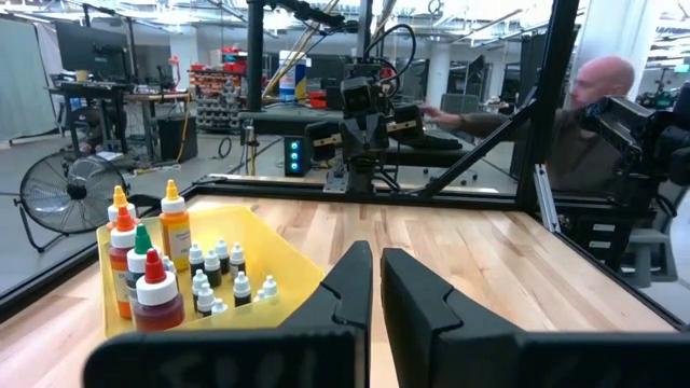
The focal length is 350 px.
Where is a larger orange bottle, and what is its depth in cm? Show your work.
Position in the image: (174, 208)
Edges: (162, 226), (188, 223)
Size in pixels = √((188 - 162)² + (226 - 223)²) = 26 px
True size ≈ 3.1 cm
Depth = focal length × true size / size in pixels = 350 × 3.1 / 26 = 41.7 cm
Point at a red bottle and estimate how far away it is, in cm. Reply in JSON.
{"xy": [159, 306], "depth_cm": 28.8}
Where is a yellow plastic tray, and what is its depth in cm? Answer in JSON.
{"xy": [231, 222], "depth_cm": 50.3}
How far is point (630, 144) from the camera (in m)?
0.746
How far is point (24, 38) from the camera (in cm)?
380.6
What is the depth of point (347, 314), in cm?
6.2
